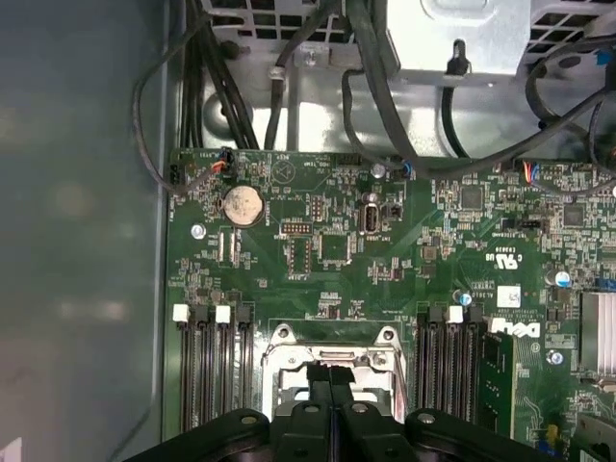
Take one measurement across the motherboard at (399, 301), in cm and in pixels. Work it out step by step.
True span ≈ 23.3 cm
Edge pixels: (167, 291), (607, 311)
Apparent span = sqrt((607 - 167)^2 + (311 - 291)^2) = 440 px
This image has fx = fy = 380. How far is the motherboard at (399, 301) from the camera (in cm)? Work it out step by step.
Depth = focal length * true span / apparent span = 380 * 23.3 / 440 = 20.1 cm
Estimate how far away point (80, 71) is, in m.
0.123
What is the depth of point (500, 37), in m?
0.126
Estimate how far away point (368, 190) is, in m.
0.209
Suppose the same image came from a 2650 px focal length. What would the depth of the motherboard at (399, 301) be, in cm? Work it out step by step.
Depth = focal length * true span / apparent span = 2650 * 23.3 / 440 = 140.3 cm
